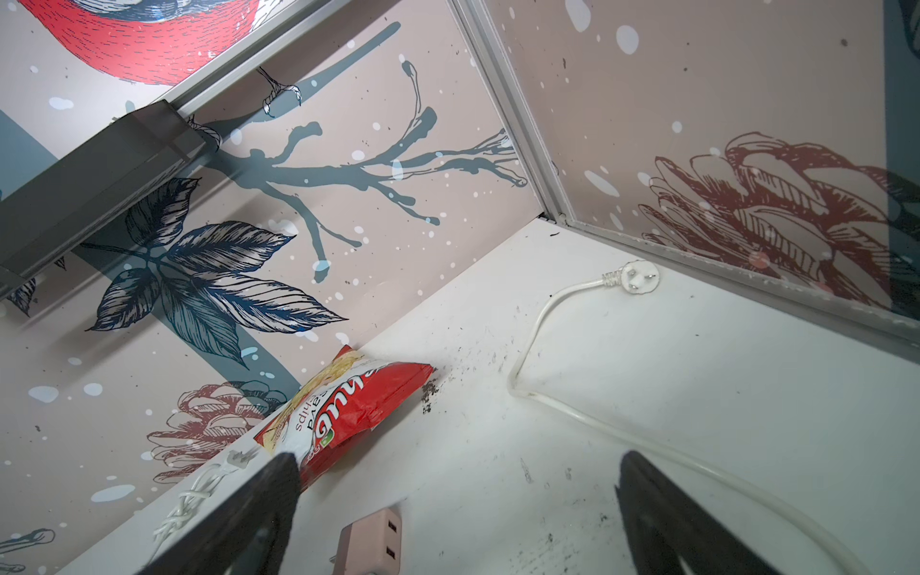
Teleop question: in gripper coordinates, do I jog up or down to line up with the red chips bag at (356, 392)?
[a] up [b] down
[b] down
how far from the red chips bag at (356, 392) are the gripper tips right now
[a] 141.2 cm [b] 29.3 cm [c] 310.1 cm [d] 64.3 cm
[b] 29.3 cm
